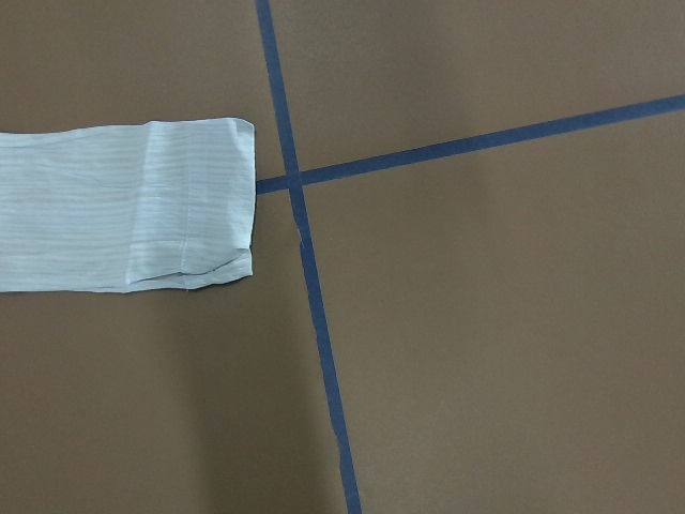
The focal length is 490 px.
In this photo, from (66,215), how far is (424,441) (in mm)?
310

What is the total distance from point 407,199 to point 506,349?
12.8cm

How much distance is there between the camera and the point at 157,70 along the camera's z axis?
36.6 centimetres

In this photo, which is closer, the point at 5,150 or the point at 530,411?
the point at 530,411

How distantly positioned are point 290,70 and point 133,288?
197mm

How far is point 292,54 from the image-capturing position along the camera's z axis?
0.360m

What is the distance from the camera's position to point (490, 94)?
35.3 cm

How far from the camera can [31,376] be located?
0.370m

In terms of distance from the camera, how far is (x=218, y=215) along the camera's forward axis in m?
0.358

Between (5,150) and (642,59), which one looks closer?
(642,59)

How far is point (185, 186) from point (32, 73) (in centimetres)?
14.8

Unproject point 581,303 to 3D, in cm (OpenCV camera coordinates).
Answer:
(16.7, 3.4, 34.7)

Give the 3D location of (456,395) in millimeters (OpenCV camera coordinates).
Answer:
(80, 100, 352)

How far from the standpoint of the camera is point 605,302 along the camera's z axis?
346mm

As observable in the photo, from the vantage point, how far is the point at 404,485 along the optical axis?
350 mm

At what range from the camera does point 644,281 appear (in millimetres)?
344

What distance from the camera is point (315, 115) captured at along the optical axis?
1.179ft

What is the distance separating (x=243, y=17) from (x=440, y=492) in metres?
0.369

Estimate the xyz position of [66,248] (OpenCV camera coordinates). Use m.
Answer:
(-0.207, -0.005, 0.369)

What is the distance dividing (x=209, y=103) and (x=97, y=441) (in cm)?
26.4
